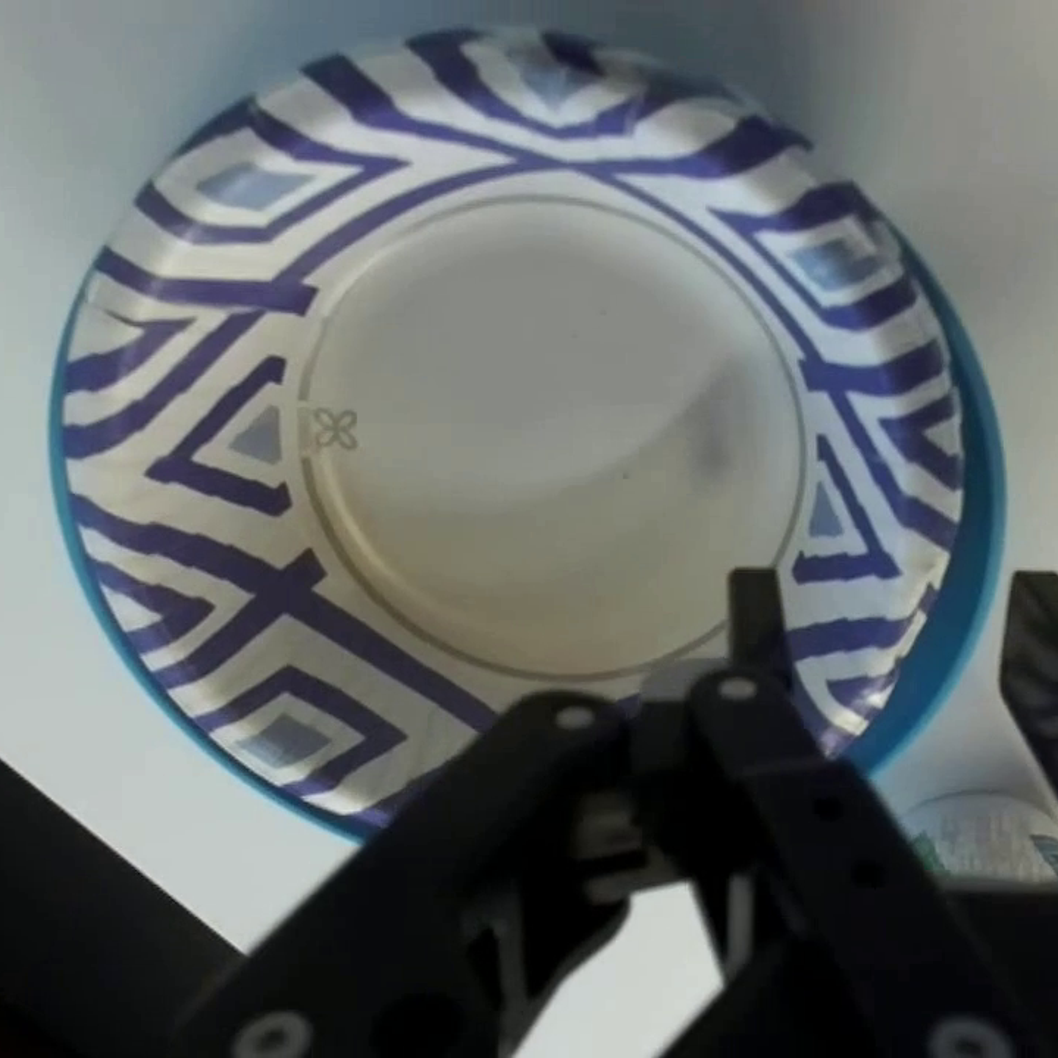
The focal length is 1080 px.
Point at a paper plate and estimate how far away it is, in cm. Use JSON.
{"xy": [506, 372], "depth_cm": 21.2}
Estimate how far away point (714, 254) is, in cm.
18.9
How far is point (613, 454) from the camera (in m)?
0.219
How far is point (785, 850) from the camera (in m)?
0.091
